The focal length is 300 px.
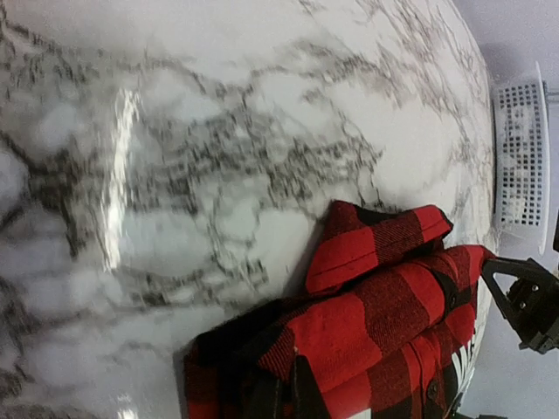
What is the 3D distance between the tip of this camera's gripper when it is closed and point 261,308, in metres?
0.03

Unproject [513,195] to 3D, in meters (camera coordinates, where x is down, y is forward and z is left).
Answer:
(-0.036, 0.412, -0.403)

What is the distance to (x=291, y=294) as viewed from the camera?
12.9 centimetres

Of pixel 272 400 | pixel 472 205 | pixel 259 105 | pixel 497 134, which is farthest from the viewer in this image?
pixel 497 134

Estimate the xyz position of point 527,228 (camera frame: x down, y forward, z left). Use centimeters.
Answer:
(2.2, 38.6, -41.7)

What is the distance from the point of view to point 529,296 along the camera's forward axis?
21.3cm

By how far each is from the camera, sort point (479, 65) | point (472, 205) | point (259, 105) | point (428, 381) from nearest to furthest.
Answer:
1. point (259, 105)
2. point (428, 381)
3. point (472, 205)
4. point (479, 65)

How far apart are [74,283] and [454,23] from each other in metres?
0.46

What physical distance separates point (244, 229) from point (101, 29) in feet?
0.29

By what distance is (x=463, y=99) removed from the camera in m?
0.29

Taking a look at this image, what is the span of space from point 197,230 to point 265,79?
0.215ft

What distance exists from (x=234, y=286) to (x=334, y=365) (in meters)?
0.05

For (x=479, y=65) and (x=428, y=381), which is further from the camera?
(x=479, y=65)

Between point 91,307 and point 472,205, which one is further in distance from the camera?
point 472,205

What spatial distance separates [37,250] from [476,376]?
902 mm

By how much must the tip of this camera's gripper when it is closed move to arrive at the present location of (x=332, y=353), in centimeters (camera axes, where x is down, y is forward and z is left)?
(0.0, 1.0, -1.7)

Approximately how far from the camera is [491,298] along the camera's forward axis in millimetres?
571

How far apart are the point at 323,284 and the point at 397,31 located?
19.1 cm

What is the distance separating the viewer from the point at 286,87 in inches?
4.65

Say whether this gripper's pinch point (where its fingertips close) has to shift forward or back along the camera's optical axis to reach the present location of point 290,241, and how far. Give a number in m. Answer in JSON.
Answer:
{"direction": "forward", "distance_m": 0.033}

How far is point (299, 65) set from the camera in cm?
12.2

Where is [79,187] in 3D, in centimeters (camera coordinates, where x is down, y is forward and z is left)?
(-0.8, 7.1, 6.0)

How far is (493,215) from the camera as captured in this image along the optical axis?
0.45 meters

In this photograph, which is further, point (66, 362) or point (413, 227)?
point (413, 227)

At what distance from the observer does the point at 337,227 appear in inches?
5.28

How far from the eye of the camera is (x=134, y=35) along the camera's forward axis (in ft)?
0.25

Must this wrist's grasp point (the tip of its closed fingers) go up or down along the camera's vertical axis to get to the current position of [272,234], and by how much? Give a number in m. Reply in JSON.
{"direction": "up", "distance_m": 0.045}
